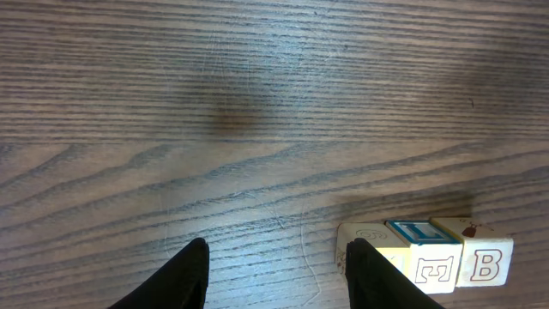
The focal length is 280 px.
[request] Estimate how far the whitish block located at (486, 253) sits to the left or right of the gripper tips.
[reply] right: 11.7 cm
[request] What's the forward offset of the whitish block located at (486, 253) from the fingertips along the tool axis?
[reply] about 4.2 cm
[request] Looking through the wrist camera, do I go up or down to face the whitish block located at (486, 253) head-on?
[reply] down
